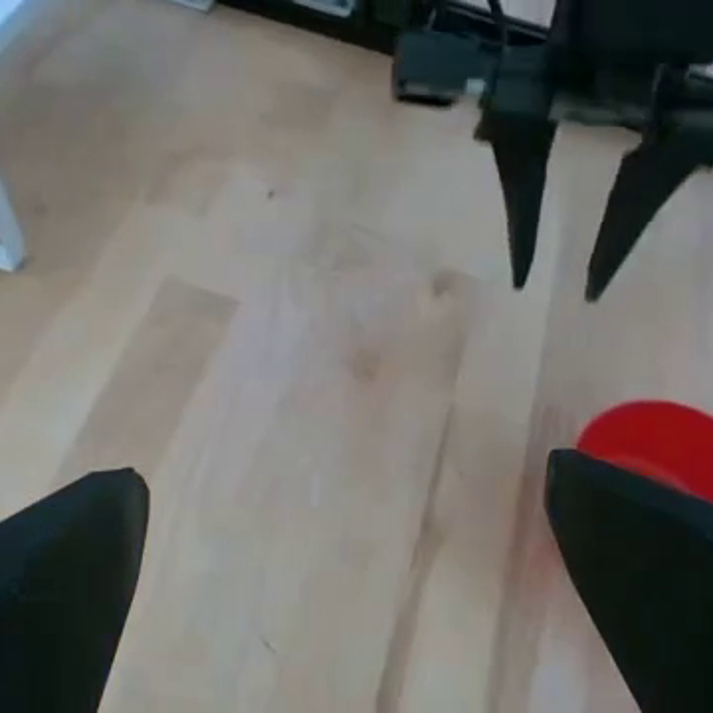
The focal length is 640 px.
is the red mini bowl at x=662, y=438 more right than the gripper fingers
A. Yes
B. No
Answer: A. Yes
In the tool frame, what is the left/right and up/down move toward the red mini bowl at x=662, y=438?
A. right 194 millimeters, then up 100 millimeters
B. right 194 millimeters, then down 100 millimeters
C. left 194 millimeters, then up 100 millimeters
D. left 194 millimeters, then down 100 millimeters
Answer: B. right 194 millimeters, then down 100 millimeters
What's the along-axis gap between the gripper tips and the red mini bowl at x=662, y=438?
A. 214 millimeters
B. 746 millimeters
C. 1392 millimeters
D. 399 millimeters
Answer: A. 214 millimeters
